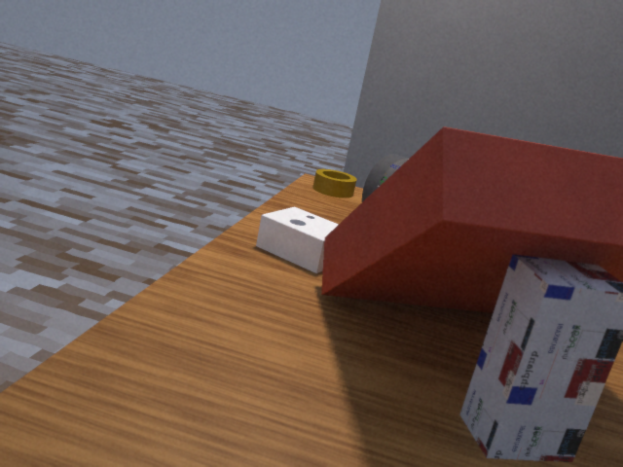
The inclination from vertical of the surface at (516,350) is 0°.
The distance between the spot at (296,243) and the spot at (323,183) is 22 cm.
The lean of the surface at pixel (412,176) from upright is 0°.
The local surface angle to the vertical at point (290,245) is 0°.
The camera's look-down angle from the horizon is 19°.
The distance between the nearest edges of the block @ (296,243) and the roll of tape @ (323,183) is 16 cm.
